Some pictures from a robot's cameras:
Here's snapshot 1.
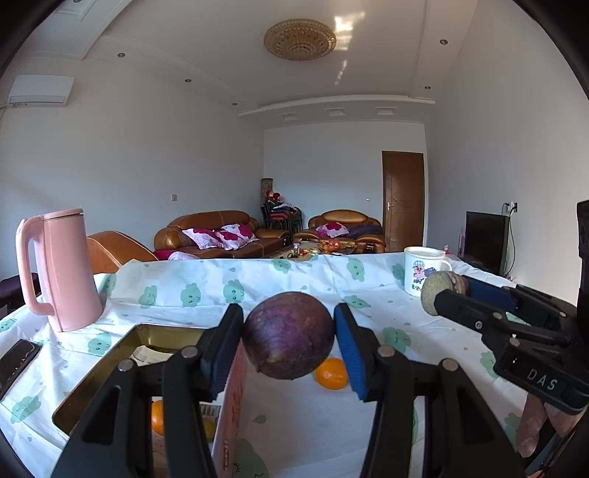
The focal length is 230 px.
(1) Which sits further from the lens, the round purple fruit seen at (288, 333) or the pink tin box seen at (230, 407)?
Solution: The pink tin box is the farther one.
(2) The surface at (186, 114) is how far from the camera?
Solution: That's 8.7 feet.
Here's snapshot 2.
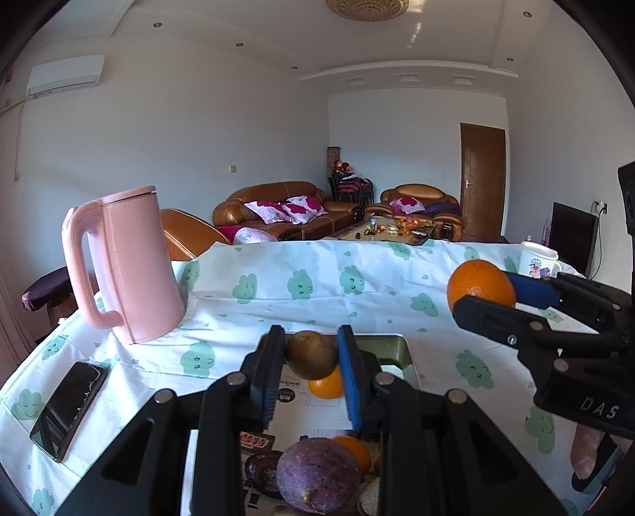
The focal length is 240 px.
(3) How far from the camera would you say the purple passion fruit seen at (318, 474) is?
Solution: Roughly 0.3 feet from the viewpoint.
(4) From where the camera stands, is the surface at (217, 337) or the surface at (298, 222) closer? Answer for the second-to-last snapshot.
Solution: The surface at (217, 337) sits closer.
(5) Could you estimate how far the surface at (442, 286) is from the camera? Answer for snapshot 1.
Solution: It's about 0.4 feet away.
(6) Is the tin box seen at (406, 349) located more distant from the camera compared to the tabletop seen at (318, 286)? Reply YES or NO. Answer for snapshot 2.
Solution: NO
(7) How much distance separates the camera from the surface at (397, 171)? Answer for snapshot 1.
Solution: 12.9 feet, roughly.
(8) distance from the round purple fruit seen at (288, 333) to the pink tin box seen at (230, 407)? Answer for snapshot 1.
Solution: ~0.4 feet
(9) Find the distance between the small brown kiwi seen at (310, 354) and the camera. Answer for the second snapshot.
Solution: 0.4 feet from the camera.
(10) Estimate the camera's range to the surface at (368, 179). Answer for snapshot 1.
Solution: The surface at (368, 179) sits about 13.6 feet away.
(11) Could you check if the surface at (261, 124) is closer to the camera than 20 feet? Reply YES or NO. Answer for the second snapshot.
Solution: YES
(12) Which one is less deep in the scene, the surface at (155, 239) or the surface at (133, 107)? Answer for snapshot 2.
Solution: The surface at (155, 239), it seems.
